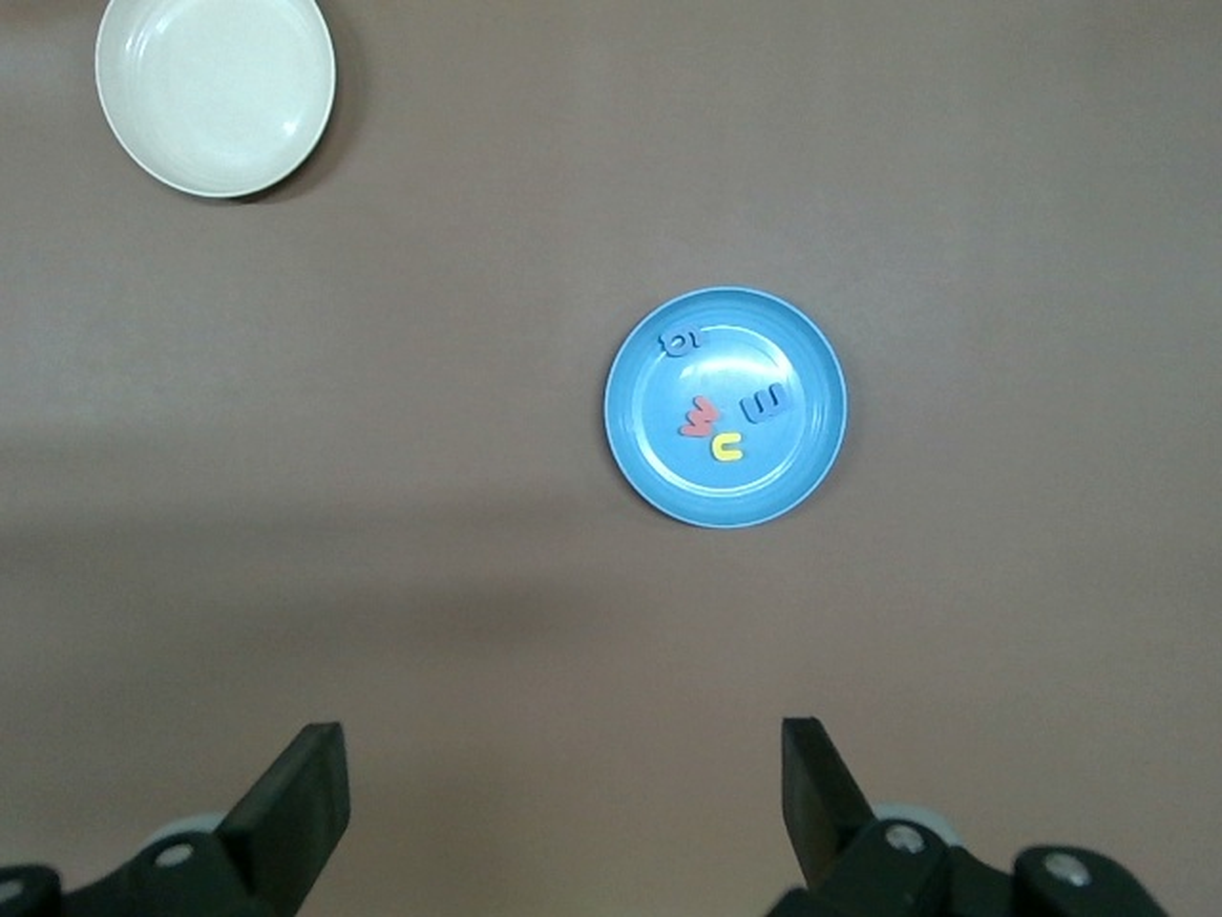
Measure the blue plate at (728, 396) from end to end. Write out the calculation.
True size: about 19.7 cm
Edges: (606, 407), (846, 407)
Size in the image = 846 - 606 = 240 px
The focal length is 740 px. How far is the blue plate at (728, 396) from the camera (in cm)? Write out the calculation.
Distance = focal length * true size / size in the image = 740 * 19.7 / 240 = 60.7 cm
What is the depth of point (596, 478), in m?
0.64
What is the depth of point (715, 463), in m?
0.63
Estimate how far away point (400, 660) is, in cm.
65.9
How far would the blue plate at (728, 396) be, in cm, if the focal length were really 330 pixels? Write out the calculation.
Distance = focal length * true size / size in the image = 330 * 19.7 / 240 = 27.1 cm
